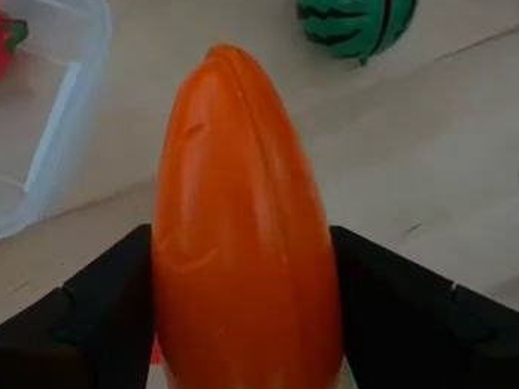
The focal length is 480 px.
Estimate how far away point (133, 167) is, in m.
0.287
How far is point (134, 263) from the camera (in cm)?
8.4
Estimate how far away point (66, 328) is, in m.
0.062
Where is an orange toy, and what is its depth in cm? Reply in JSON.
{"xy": [243, 254], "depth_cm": 8.2}
